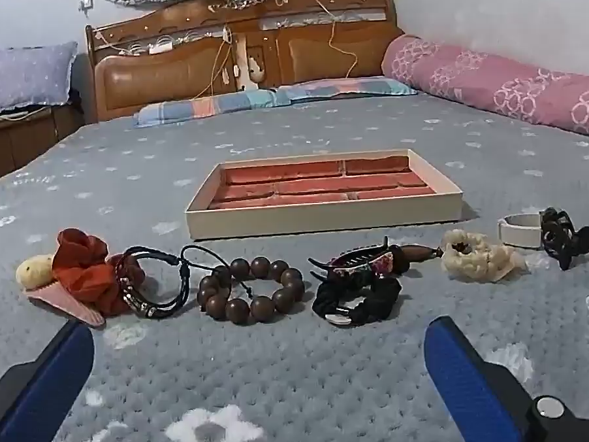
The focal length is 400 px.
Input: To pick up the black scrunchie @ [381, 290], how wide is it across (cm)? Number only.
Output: 6.5
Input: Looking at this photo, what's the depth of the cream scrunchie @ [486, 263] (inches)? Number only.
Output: 12.0
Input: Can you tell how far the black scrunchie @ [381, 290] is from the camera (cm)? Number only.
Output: 30.3
